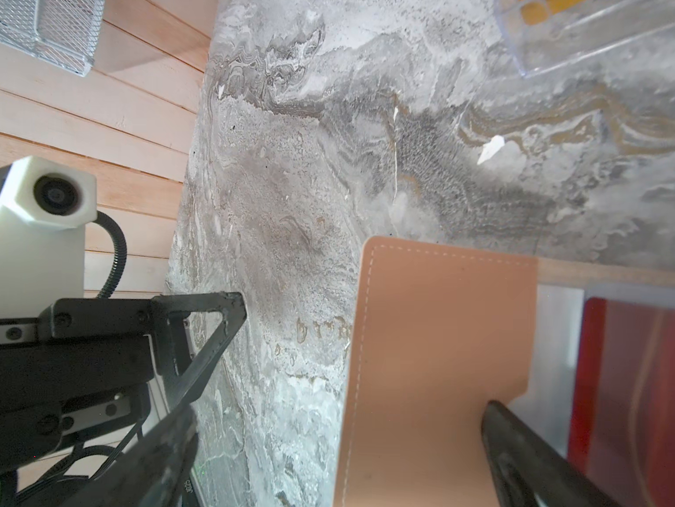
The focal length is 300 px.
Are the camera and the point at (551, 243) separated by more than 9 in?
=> No.
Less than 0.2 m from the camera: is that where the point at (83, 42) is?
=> No.
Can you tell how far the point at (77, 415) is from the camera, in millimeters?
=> Roughly 152 mm from the viewpoint.
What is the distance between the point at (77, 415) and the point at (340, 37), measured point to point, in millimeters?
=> Straight line: 270 mm.
